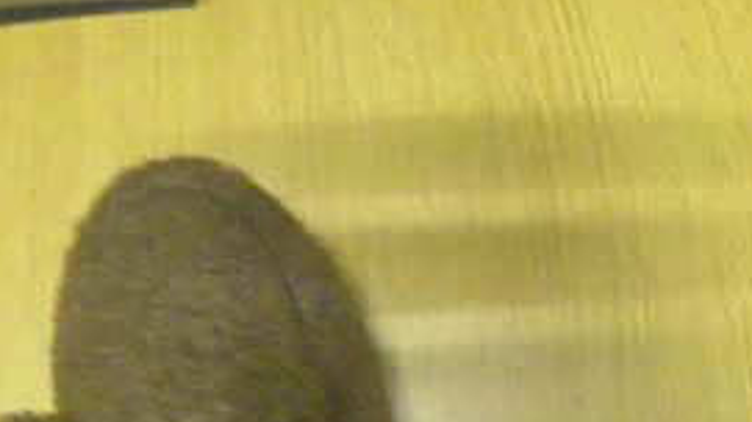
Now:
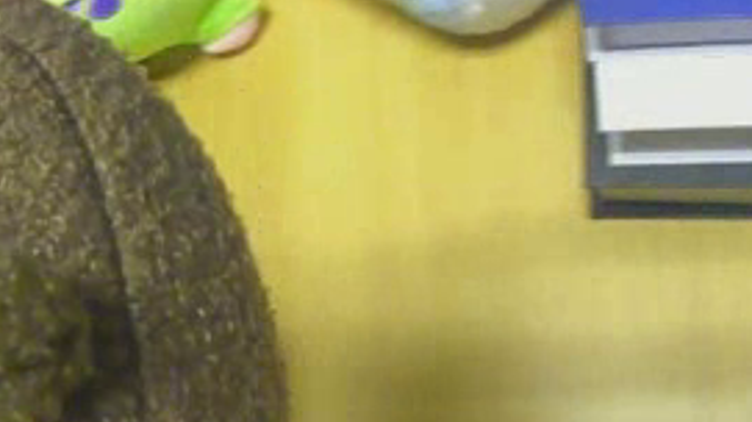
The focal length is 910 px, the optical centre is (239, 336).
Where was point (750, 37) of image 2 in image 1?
out of view
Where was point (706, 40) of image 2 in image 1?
out of view
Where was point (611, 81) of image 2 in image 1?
out of view
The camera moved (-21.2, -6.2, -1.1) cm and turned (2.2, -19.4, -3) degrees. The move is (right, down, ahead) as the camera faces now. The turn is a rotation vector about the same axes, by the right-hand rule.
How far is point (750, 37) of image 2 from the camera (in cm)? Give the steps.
Same point in image 1: out of view, so can't triangulate
Estimated depth ≈ 28.1 cm
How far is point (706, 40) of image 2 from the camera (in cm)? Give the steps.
Same point in image 1: out of view, so can't triangulate
Estimated depth ≈ 28.9 cm
